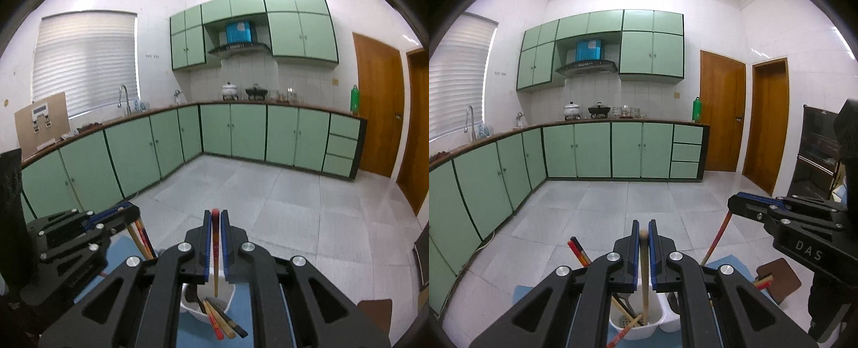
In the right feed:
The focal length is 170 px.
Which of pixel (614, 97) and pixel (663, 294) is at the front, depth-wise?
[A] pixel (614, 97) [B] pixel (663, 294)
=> B
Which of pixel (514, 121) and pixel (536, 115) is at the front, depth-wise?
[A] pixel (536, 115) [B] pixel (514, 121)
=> B
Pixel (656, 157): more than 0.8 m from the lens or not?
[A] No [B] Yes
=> B
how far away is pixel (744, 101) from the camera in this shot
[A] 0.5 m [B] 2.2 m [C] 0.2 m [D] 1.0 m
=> B
